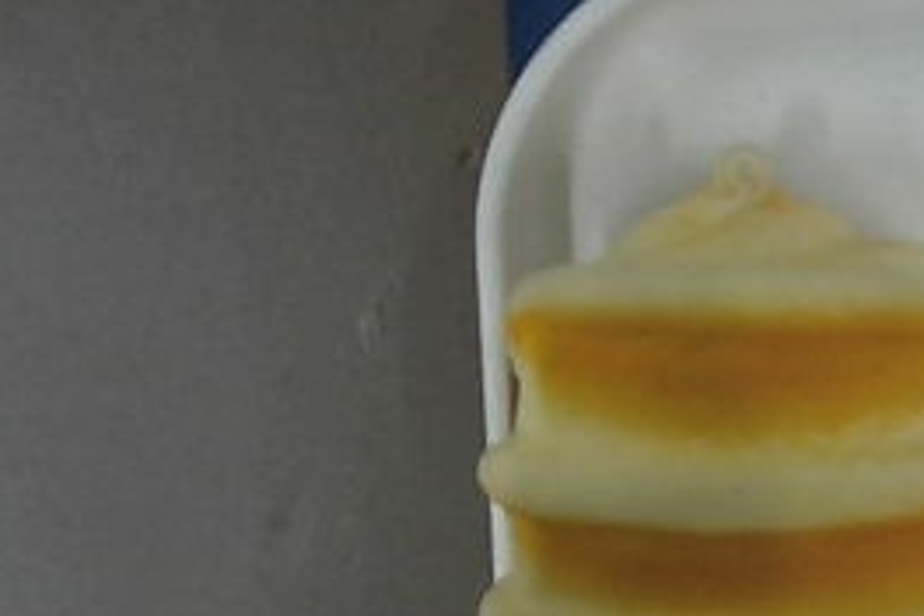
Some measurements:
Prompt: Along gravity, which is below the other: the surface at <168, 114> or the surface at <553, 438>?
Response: The surface at <168, 114>

